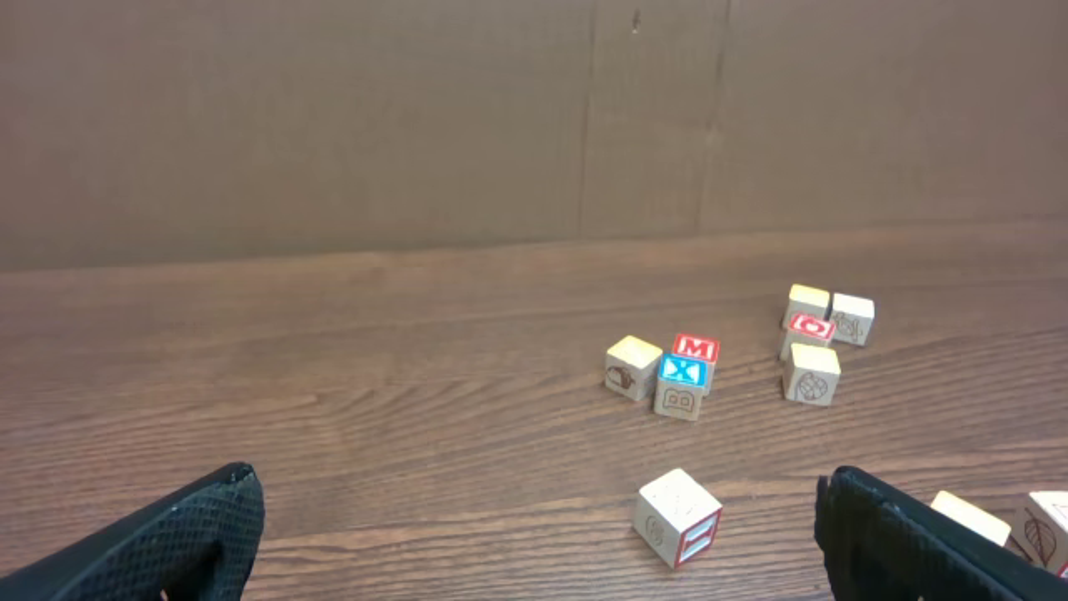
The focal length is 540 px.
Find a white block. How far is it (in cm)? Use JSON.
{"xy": [678, 513], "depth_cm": 26.5}
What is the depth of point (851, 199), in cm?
67.4
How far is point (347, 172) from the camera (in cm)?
57.2
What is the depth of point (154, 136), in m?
0.528
